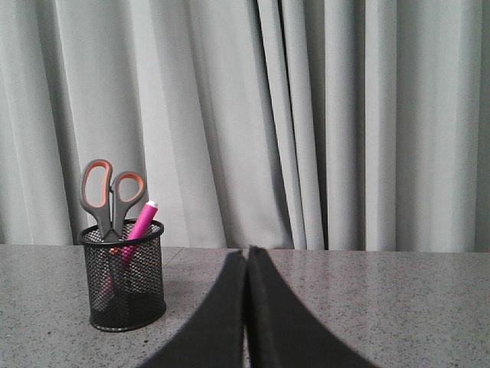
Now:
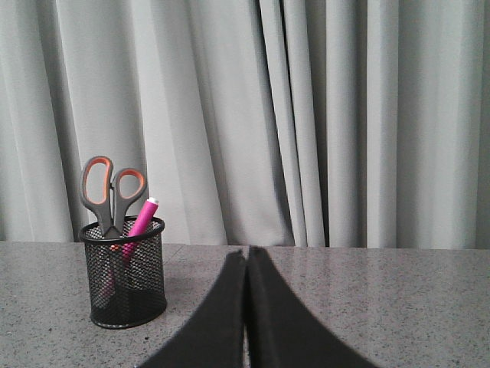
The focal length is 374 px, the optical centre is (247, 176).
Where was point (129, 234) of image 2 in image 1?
[129, 237]
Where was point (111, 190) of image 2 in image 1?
[110, 193]
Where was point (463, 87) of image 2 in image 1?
[461, 90]
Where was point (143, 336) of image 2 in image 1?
[142, 339]
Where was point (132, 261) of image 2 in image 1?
[131, 264]
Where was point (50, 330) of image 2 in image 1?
[49, 333]
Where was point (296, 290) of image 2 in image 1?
[295, 293]
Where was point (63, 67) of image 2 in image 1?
[63, 71]
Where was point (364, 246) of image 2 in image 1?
[363, 249]
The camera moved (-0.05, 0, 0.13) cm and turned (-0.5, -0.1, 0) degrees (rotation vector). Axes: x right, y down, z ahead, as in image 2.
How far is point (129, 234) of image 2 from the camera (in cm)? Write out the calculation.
Same point in image 1: (129, 237)
Lens distortion: small
Corrected for the turn = (129, 237) rotated by (0.5, 0.1, 0) degrees = (130, 234)
Shift in x = 130 - 129 = 1 px, too small to triangulate
Estimated depth ≈ 43.4 cm
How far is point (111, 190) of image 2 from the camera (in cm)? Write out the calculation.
Same point in image 1: (110, 193)
Lens distortion: small
Corrected for the turn = (110, 193) rotated by (0.5, 0.1, 0) degrees = (111, 190)
Shift in x = 111 - 111 = 0 px, too small to triangulate
Estimated depth ≈ 46.4 cm
